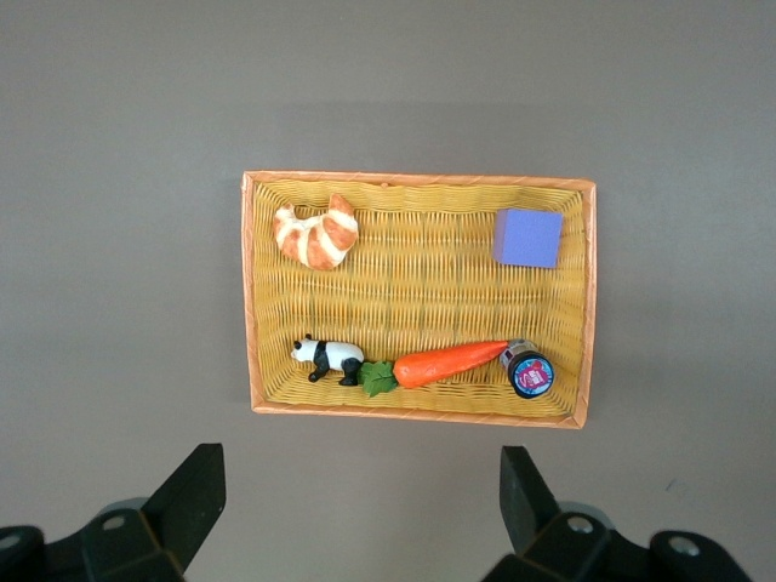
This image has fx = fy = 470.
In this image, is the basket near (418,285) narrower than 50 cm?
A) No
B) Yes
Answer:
B) Yes
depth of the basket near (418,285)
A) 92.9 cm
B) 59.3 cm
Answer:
B) 59.3 cm
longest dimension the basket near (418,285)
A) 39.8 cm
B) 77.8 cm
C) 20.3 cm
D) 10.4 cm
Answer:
A) 39.8 cm
